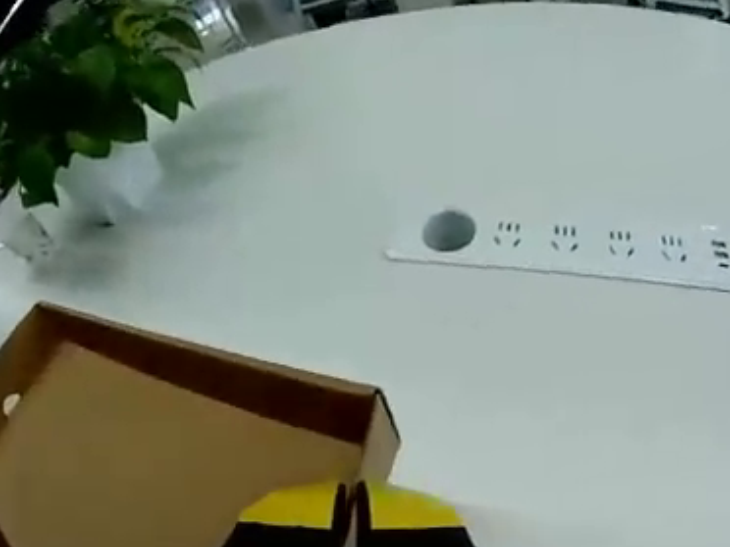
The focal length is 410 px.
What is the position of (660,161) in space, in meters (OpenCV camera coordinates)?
(0.259, -0.100, 0.288)

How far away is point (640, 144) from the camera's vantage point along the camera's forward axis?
30.7 cm

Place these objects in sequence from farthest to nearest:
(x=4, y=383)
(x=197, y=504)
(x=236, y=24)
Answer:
(x=236, y=24) → (x=4, y=383) → (x=197, y=504)

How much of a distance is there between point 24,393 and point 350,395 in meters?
0.279

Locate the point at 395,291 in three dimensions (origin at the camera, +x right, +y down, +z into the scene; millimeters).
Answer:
(21, 12, 291)

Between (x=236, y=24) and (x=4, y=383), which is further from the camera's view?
(x=236, y=24)

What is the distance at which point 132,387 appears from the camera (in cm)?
21.0

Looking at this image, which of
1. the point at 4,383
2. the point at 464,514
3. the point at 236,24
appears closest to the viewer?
the point at 464,514

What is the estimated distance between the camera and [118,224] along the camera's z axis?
0.509 m

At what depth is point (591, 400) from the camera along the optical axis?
0.201 metres

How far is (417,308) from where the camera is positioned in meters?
0.276

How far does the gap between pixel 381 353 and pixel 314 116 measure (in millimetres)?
354

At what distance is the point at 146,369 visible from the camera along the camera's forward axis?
8.26 inches

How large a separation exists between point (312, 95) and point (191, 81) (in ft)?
1.707

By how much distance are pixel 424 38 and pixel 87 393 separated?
64.2cm

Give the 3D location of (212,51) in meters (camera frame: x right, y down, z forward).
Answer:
(-1.787, -2.679, 4.233)

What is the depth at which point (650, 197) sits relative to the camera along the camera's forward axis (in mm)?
270

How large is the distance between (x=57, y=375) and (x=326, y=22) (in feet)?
10.520

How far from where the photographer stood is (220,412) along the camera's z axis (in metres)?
0.182

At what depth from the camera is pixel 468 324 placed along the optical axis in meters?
0.257

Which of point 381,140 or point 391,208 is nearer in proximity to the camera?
point 391,208

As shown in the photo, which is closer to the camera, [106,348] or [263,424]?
[263,424]

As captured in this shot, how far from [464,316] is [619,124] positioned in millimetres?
262
